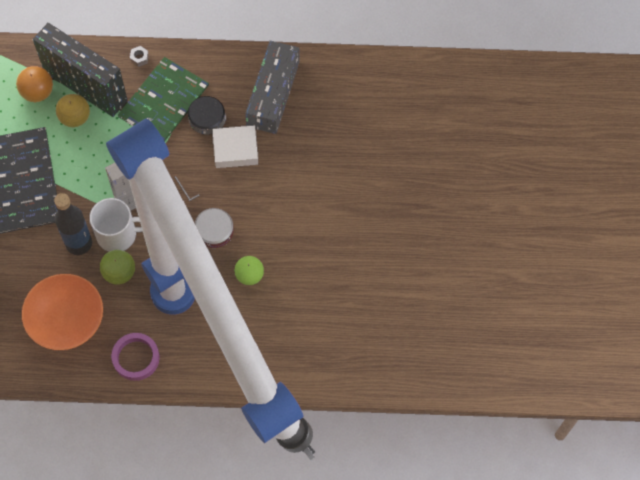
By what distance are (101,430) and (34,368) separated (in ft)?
2.044

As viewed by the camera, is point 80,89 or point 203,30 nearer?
point 80,89

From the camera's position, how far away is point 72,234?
9.380ft

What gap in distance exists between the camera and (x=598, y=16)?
3943 millimetres

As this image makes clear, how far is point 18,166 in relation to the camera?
9.960ft

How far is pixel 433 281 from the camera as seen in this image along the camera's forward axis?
2956 mm

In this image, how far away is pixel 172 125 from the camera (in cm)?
308.1

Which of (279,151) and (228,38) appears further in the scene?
(228,38)

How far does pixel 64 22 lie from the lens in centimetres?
390.8

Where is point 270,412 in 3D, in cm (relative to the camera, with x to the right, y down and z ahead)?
(-8.3, 29.0, 226.6)

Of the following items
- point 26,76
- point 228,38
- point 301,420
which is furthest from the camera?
point 228,38

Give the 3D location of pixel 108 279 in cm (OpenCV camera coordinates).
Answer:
(-45.4, 8.5, 290.0)

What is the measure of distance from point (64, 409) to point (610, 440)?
1404 mm

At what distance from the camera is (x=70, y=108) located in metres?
3.027

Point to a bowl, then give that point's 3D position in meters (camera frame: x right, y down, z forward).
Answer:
(62, 311), at (-0.556, 0.154, 2.913)

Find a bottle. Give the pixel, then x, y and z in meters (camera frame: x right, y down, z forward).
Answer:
(72, 226), at (-0.519, -0.028, 2.833)

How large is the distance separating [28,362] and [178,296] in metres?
0.348

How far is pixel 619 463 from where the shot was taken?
3438mm

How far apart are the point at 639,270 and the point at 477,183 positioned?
40.6 cm
